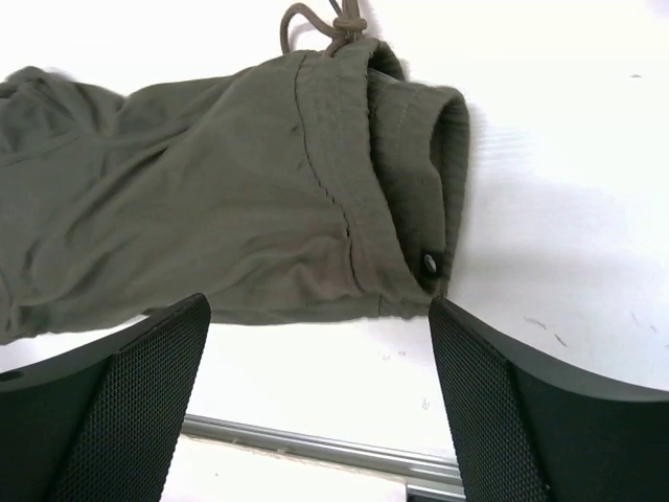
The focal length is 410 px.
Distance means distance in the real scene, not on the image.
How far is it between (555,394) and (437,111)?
18.0 centimetres

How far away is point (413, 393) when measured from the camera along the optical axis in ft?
1.13

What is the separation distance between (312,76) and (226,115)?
0.221 feet

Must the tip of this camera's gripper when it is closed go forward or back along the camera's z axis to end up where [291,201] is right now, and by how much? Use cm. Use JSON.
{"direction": "forward", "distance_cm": 13.1}

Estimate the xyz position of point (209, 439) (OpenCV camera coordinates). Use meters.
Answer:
(-0.136, 0.200, 0.450)

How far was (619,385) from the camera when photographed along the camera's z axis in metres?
0.07

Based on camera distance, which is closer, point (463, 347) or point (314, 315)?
point (463, 347)

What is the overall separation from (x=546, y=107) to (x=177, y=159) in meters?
0.25

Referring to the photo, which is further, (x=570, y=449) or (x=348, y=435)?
(x=348, y=435)

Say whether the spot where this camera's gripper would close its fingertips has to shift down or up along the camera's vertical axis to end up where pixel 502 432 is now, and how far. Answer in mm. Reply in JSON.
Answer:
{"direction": "down", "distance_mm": 20}

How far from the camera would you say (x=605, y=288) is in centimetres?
26.7

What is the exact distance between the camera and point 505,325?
0.979 ft

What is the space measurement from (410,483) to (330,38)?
15.00 inches

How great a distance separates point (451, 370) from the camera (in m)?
0.12

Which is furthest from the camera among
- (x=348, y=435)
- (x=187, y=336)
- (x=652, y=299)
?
(x=348, y=435)

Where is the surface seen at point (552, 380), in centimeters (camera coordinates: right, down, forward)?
(4.1, 2.3, 7.5)

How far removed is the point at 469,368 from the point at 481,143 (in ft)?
0.63

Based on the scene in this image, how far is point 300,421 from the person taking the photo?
39.9cm

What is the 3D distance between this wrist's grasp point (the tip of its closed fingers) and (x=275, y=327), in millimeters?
225

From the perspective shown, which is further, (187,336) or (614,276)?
(614,276)

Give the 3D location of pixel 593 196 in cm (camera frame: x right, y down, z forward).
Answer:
(16.0, -3.8, 25.1)

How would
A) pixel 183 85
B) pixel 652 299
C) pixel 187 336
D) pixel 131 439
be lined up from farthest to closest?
pixel 183 85
pixel 652 299
pixel 187 336
pixel 131 439

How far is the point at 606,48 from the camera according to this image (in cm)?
22.4

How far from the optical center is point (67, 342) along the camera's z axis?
1.527 feet

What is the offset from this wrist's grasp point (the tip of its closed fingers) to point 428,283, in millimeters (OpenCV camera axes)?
(66, 0, 111)

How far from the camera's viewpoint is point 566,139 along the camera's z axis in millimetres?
245
